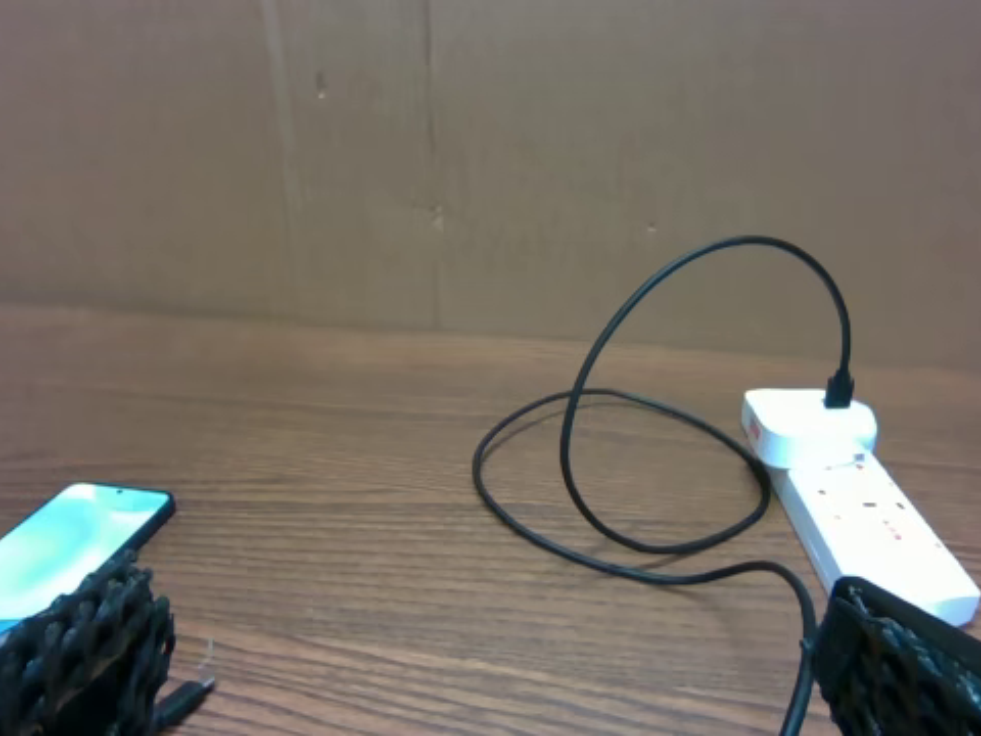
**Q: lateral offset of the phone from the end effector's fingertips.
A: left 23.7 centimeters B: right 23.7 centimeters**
A

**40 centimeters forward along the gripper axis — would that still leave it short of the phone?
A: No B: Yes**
A

